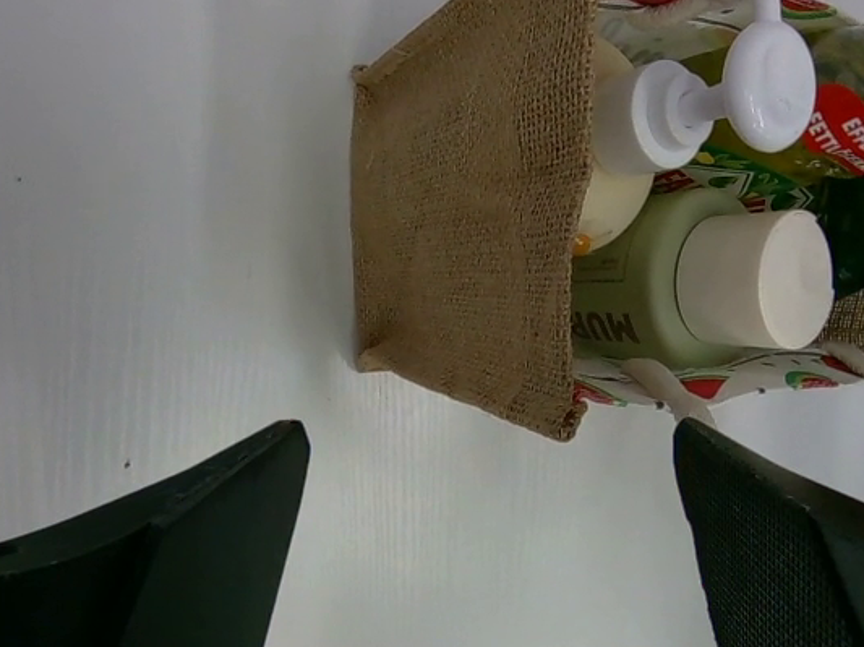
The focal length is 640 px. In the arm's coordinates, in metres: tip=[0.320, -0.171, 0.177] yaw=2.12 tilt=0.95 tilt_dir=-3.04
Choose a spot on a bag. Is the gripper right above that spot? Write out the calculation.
Bag: pixel (469, 167)
Spot straight below the gripper: (302, 382)
Gap right in the image: about 0.027 m
Gap up in the image: about 0.076 m
Image right, in the arm's axes = (cos(yaw), sin(yaw)) = (cos(2.12), sin(2.12)) = (-0.522, 0.853)
Image up, in the arm's axes = (-sin(yaw), cos(yaw)) = (-0.853, -0.522)
Move = gap right * image right + gap up * image up = 0.027 * (-0.522, 0.853) + 0.076 * (-0.853, -0.522) = (-0.079, -0.017) m
New position = tip + move = (0.320, -0.171) + (-0.079, -0.017) = (0.241, -0.188) m
Distance to move = sqrt((-0.079)^2 + (-0.017)^2) = 0.081 m
Lined up (within 0.02 m)? 0.081 >= 0.02, so no
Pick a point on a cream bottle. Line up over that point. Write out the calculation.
Cream bottle: pixel (707, 281)
Spot straight below the gripper: (302, 382)
Gap right in the image: about 0.099 m
Gap up in the image: about 0.040 m
Image right, in the arm's axes = (cos(yaw), sin(yaw)) = (cos(2.12), sin(2.12)) = (-0.522, 0.853)
Image up, in the arm's axes = (-sin(yaw), cos(yaw)) = (-0.853, -0.522)
Move = gap right * image right + gap up * image up = 0.099 * (-0.522, 0.853) + 0.040 * (-0.853, -0.522) = (-0.086, 0.064) m
New position = tip + move = (0.320, -0.171) + (-0.086, 0.064) = (0.234, -0.107) m
Distance to move = sqrt((-0.086)^2 + 0.064^2) = 0.107 m
Lined up before the move (within 0.02 m)? 0.107 >= 0.02, so no
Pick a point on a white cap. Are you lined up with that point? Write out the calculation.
White cap: pixel (754, 273)
Spot straight below the gripper: (302, 382)
Gap right in the image: about 0.102 m
Gap up in the image: about 0.042 m
Image right, in the arm's axes = (cos(yaw), sin(yaw)) = (cos(2.12), sin(2.12)) = (-0.522, 0.853)
Image up, in the arm's axes = (-sin(yaw), cos(yaw)) = (-0.853, -0.522)
Move = gap right * image right + gap up * image up = 0.102 * (-0.522, 0.853) + 0.042 * (-0.853, -0.522) = (-0.089, 0.065) m
New position = tip + move = (0.320, -0.171) + (-0.089, 0.065) = (0.231, -0.106) m
Distance to move = sqrt((-0.089)^2 + 0.065^2) = 0.110 m
Lined up (within 0.02 m)? 0.110 >= 0.02, so no
